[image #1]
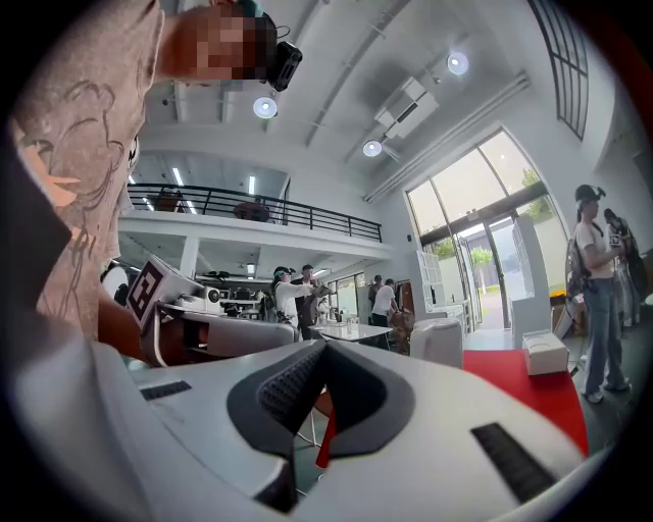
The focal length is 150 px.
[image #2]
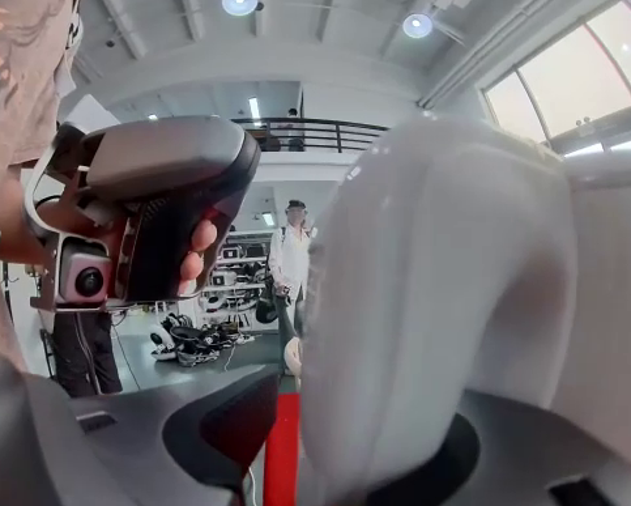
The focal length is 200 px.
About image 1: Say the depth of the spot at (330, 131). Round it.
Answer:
about 3.0m
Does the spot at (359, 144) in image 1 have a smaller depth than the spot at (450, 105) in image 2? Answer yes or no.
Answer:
no
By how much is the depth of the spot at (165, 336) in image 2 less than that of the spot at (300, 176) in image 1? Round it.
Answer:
1.8m
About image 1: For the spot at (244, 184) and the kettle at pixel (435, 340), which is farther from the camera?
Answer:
the spot at (244, 184)
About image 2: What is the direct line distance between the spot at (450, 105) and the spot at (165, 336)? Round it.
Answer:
about 5.0m
